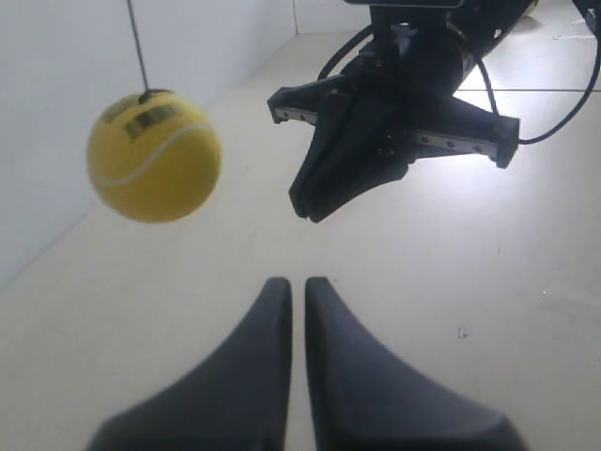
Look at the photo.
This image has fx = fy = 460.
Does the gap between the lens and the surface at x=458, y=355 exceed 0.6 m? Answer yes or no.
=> No.
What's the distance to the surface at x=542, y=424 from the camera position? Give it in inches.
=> Roughly 12.5 in from the viewpoint.
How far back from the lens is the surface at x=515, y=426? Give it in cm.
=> 31.9 cm or so.
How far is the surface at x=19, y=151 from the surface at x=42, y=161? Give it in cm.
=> Looks like 3.3 cm.
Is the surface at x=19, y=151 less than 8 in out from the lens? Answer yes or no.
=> No.
